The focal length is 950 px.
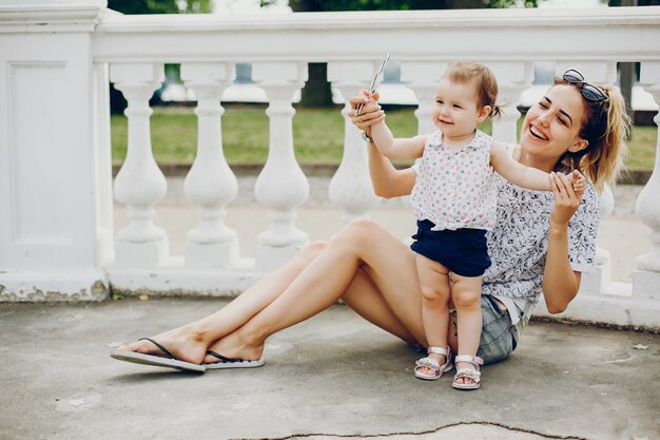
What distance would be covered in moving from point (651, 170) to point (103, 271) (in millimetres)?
7012

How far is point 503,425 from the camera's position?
2.93 metres

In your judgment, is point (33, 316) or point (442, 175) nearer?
point (442, 175)

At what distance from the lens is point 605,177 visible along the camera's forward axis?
130 inches

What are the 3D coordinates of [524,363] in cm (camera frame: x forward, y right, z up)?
(355, 73, -54)

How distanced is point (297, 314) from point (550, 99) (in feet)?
3.85

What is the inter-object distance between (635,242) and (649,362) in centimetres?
363

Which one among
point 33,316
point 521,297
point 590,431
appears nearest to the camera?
point 590,431

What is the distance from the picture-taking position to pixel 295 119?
1761 cm

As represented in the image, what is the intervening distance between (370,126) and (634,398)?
1269 millimetres

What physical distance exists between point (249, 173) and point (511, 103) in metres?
7.47

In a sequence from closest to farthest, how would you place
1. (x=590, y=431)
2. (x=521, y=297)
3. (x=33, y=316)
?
(x=590, y=431) → (x=521, y=297) → (x=33, y=316)

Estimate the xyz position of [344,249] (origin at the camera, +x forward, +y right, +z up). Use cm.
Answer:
(343, 5, -11)

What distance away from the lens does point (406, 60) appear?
13.5ft

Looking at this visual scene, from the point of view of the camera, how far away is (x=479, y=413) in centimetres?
303

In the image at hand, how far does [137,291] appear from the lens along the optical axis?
453 cm

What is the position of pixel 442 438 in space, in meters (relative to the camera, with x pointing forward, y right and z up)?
(2.84, 0.33, -0.65)

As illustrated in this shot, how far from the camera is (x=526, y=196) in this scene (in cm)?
343

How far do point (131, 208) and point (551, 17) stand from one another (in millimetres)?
2134

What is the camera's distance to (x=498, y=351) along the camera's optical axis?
136 inches

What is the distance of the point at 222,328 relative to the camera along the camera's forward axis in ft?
11.5

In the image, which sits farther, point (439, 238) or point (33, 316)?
point (33, 316)

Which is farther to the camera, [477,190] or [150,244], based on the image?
[150,244]
